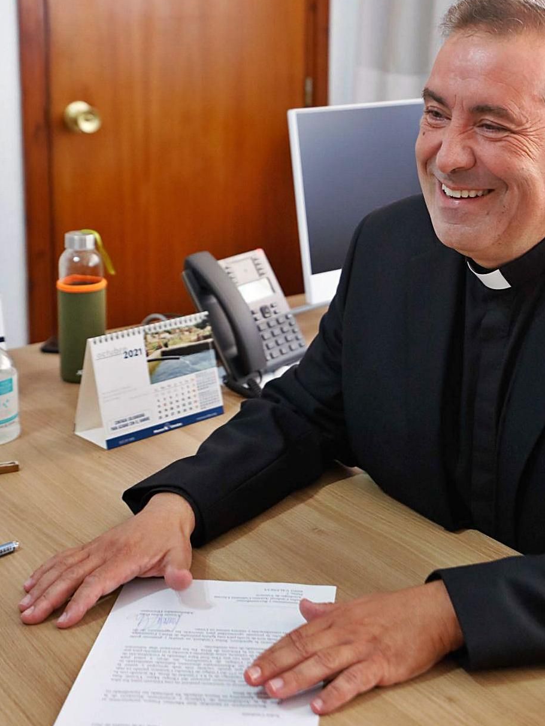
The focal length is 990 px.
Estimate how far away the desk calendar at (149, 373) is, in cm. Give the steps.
Edge pixels: (76, 410), (220, 377)
True span across the line of sight ~ 22.7 cm
Span in pixels = sqrt((220 - 76)**2 + (410 - 377)**2) = 148 px
Depth = focal length * true span / span in pixels = 990 * 22.7 / 148 = 151.8 cm
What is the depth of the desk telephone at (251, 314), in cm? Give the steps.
Edge pixels: (200, 251), (258, 393)
True span across the line of sight ~ 28.3 cm
Span in pixels = sqrt((258 - 200)**2 + (393 - 251)**2) = 153 px
Depth = focal length * true span / span in pixels = 990 * 28.3 / 153 = 183.1 cm
